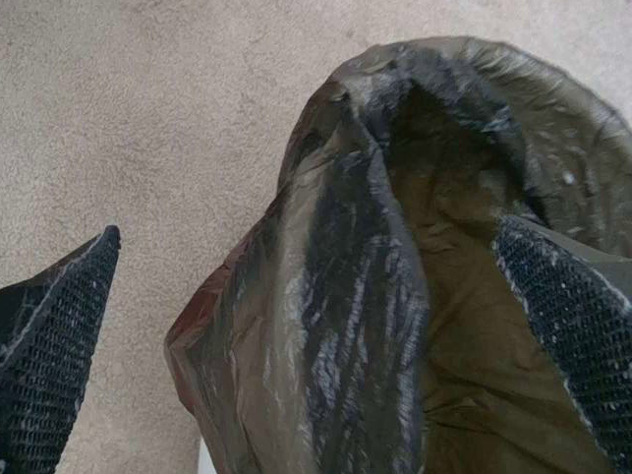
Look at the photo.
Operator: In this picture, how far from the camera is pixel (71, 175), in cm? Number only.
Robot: 38.9
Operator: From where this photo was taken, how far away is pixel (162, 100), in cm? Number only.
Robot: 44.8
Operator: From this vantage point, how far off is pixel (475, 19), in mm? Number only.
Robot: 692
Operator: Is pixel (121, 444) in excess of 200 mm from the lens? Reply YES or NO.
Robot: YES
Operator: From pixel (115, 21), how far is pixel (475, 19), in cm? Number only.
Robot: 49.2
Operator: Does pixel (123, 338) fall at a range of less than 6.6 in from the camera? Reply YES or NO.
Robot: NO
